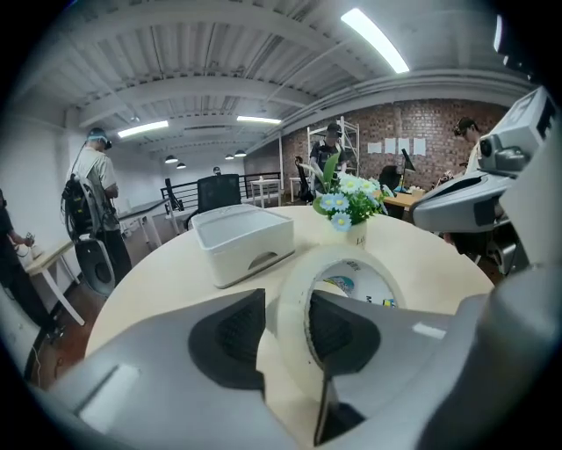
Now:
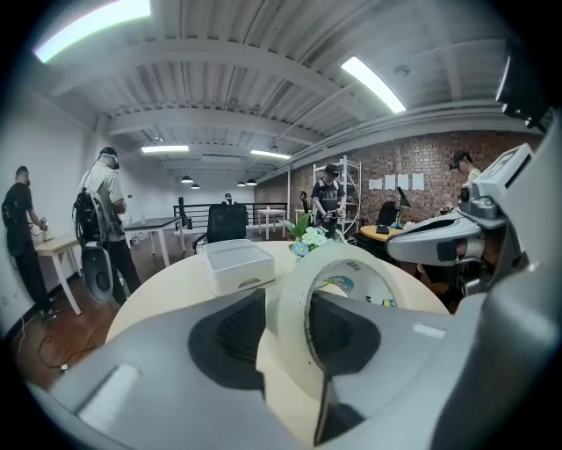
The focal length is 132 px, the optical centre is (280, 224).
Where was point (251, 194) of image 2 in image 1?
[241, 167]
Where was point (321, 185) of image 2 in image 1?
[322, 144]
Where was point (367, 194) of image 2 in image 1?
[366, 158]
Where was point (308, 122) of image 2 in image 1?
[299, 82]
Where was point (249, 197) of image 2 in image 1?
[239, 170]
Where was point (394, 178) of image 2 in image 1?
[395, 142]
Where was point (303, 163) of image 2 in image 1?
[295, 128]
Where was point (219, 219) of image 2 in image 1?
[210, 195]
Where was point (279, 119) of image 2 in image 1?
[267, 80]
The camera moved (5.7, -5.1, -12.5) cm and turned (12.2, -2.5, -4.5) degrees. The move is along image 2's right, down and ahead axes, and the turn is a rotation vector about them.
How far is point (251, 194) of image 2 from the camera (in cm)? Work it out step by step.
In image 1: (241, 167)
Lens distortion: small
Corrected for the turn = (241, 167) rotated by (-12.2, 2.5, 4.5) degrees = (253, 196)
Disparity in x = 253 − 251 = 2 px, too small to triangulate
Estimated depth ≈ 568.0 cm
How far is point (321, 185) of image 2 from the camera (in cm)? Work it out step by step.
In image 1: (322, 144)
Lens distortion: too large to triangulate
Estimated depth ≈ 182.4 cm
